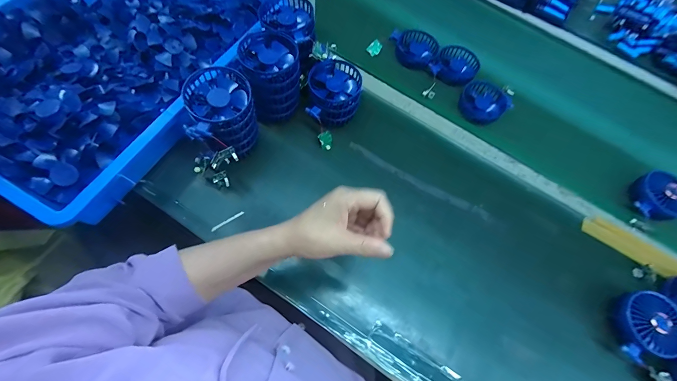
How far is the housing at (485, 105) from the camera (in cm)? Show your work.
Endpoints: (458, 102), (512, 102)
Actual size ≈ 11.0 cm
Apparent size = 512 − 458 = 54 px
Focal length ≈ 310 px
Depth = focal length × actual size / apparent size = 310 × 11.0 / 54 = 63.1 cm
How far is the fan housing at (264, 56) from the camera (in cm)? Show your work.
Endpoints: (237, 55), (299, 55)
Actual size ≈ 9.8 cm
Apparent size = 299 − 237 = 62 px
Depth = focal length × actual size / apparent size = 310 × 9.8 / 62 = 49.0 cm
